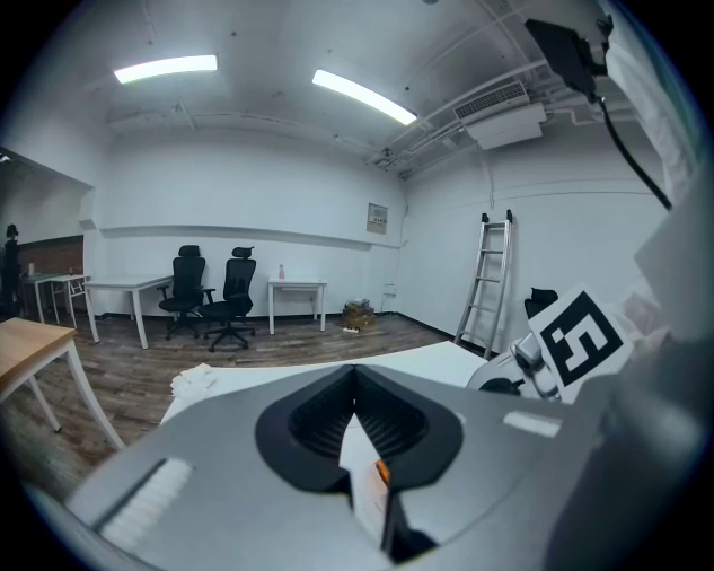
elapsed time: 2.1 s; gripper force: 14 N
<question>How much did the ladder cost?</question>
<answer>Can't tell from the photo.</answer>
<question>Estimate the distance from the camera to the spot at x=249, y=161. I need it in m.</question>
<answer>Roughly 1.77 m.</answer>
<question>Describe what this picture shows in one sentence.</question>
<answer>A wide-angle view over a gripper with black jaws shows a white-walled room with desks, black office chairs, a ladder leaning on the wall and a dark wood-look floor.</answer>
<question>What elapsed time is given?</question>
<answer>The elapsed time is 2.1 s.</answer>
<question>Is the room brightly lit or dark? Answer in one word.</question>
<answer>Bright</answer>
